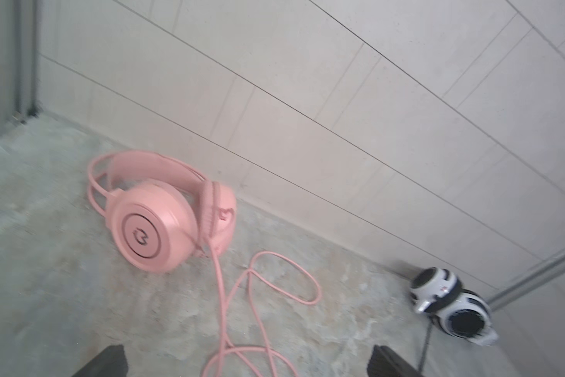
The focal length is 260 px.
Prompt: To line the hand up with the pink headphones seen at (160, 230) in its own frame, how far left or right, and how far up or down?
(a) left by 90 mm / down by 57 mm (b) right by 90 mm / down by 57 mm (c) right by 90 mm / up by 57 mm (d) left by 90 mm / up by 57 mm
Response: a

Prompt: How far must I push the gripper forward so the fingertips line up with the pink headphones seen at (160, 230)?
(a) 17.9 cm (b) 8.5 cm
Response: a

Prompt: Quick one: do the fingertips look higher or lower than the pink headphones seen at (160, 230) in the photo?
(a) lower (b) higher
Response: a

